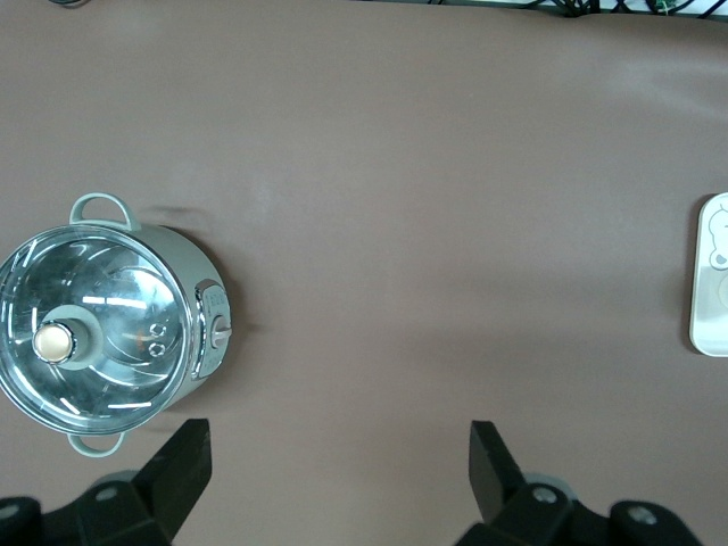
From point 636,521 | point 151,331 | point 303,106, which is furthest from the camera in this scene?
point 303,106

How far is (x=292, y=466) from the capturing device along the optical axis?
0.638 meters

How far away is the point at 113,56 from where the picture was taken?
0.599 meters

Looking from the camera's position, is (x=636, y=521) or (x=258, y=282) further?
(x=258, y=282)

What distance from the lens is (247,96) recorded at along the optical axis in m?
0.598

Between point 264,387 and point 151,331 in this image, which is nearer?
point 151,331

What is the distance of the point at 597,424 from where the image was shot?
2.027 ft

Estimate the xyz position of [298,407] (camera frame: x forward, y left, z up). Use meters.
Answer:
(0.631, 0.099, -0.186)

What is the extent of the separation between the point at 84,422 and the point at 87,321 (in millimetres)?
145

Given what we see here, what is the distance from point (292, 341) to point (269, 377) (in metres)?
0.062

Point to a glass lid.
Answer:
(104, 330)

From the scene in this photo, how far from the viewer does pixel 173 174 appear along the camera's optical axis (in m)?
0.609

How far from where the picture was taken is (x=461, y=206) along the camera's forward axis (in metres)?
0.601

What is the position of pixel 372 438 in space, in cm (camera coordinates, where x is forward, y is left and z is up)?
(63.0, -0.7, -23.0)

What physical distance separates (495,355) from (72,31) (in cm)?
73.3

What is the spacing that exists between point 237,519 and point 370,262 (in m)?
0.428

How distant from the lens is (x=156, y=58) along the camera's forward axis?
597 millimetres

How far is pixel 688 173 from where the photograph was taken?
58.7 centimetres
